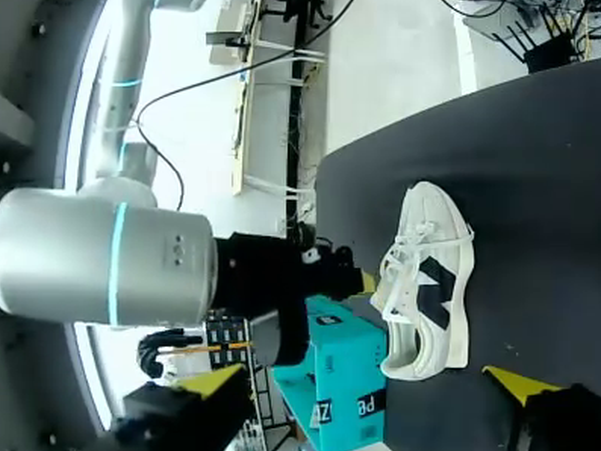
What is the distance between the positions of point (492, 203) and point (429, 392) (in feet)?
1.119

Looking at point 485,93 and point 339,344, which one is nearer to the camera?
point 485,93

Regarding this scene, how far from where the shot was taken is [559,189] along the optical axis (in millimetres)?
261

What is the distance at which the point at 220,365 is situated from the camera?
9.439 feet

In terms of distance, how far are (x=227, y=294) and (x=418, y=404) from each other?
452 mm

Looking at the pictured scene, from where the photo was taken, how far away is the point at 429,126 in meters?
0.476

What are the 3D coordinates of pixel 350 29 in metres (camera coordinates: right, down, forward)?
(0.349, -1.729, 2.394)

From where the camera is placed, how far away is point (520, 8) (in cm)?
68.8

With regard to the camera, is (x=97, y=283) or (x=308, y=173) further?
(x=308, y=173)

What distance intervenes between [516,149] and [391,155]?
28.2cm

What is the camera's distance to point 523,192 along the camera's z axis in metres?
0.310

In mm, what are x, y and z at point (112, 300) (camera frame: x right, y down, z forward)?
(-131, 46, 188)

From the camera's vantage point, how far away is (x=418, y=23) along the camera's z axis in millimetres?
1569

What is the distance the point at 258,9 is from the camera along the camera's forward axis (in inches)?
105.26

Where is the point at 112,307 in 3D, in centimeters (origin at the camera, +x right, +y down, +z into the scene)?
(-13.3, 5.1, 18.9)

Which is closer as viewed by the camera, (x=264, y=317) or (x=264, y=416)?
(x=264, y=317)

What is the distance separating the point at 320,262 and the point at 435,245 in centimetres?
18.5

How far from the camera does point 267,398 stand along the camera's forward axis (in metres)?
3.426

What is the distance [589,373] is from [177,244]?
1.356ft

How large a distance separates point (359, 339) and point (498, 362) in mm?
286

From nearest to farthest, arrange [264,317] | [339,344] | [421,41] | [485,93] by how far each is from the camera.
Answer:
[264,317] < [485,93] < [339,344] < [421,41]

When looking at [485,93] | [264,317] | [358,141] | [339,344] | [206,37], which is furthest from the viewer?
[206,37]

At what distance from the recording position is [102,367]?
2778mm
